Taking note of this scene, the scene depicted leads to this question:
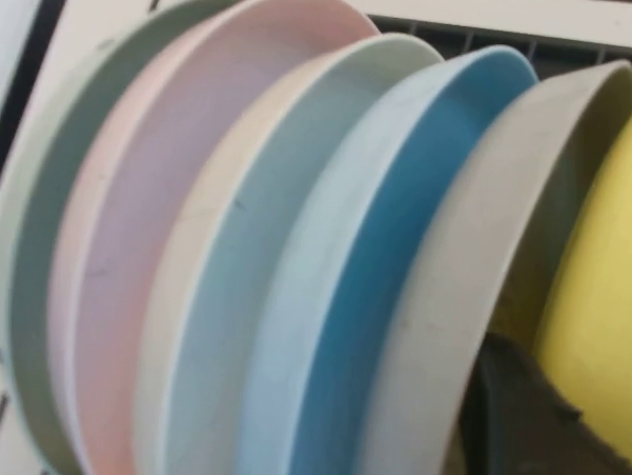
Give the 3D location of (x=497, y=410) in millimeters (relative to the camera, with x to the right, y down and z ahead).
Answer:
(25, 24, 88)

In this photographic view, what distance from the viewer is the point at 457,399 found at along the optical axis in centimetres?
10.6

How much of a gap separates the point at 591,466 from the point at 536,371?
0.025 meters

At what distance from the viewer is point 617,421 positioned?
9.9cm

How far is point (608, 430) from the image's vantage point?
101 mm

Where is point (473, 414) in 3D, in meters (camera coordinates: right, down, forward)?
(0.025, 0.028, 0.103)

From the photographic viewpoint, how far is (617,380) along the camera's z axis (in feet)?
0.328

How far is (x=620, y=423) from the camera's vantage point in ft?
0.323

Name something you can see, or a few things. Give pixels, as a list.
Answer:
- pale grey-blue plate (258, 302)
- yellow plate (604, 302)
- bright blue plate (393, 281)

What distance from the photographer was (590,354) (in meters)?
0.107

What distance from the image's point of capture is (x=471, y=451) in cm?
10.3

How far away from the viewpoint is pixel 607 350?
10.4 cm
